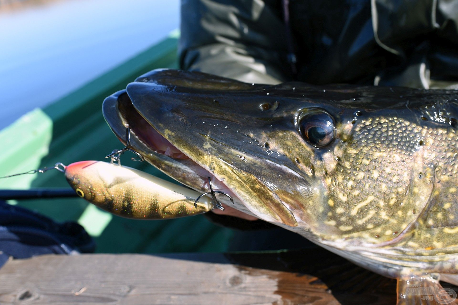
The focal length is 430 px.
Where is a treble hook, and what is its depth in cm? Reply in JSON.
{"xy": [213, 197], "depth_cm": 25.0}
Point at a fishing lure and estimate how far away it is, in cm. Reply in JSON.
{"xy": [132, 192], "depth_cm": 25.6}
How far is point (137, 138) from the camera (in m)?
0.253
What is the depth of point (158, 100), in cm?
25.1
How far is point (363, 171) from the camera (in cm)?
25.3
